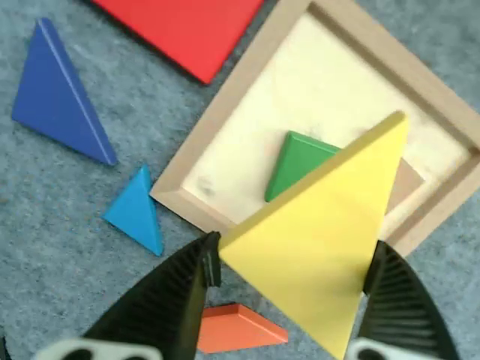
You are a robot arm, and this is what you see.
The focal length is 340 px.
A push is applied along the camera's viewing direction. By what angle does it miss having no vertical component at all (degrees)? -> About 69 deg.
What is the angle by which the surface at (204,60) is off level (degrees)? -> About 2 deg.
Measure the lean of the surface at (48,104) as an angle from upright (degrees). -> About 89 deg.
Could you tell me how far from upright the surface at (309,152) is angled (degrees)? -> About 90 deg.
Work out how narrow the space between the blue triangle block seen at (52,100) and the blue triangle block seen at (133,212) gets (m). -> About 0.011 m.
